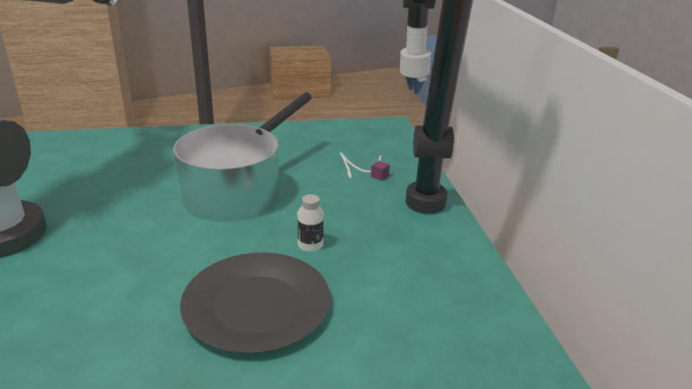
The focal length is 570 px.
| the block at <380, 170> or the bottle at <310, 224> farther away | The block. |
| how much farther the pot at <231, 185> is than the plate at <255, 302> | 0.15 m. |
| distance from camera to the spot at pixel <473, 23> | 1.36 m. |
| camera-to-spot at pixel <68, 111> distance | 2.55 m. |
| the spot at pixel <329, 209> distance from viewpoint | 1.13 m. |
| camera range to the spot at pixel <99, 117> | 2.59 m. |
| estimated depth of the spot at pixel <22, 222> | 0.99 m. |
